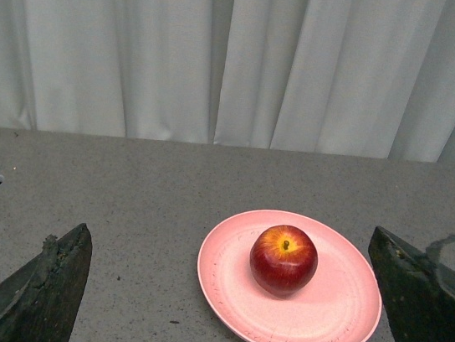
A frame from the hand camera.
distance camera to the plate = 39.0 centimetres
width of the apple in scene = 8.2 centimetres
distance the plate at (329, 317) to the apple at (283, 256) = 9.3 centimetres
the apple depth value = 38.3 centimetres
